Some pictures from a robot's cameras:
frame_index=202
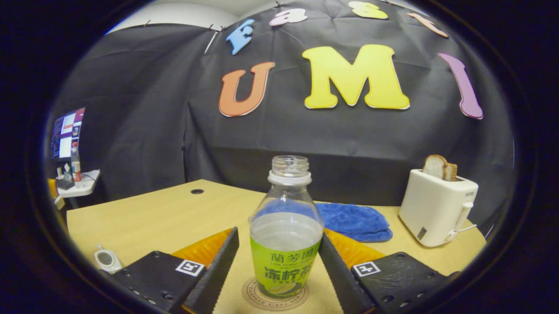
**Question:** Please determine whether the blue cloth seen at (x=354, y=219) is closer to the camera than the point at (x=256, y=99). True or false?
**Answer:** True

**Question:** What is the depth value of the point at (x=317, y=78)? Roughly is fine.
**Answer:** 493 millimeters

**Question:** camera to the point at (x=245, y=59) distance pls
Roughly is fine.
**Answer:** 664 millimeters

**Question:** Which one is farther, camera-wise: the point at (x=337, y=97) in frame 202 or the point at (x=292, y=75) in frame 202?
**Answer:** The point at (x=292, y=75) in frame 202

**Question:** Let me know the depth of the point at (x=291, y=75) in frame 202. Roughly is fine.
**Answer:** 543 millimeters

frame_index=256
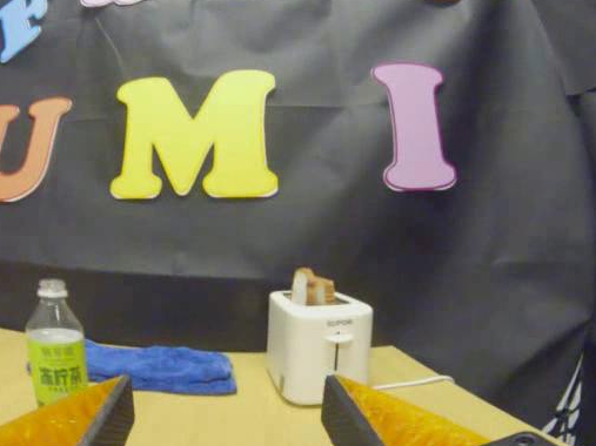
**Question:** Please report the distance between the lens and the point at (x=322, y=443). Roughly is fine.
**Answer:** 382 millimeters

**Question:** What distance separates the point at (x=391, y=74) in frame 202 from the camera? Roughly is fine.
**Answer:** 357 millimeters

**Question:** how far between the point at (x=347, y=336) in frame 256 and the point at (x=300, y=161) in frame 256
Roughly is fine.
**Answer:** 406 millimeters

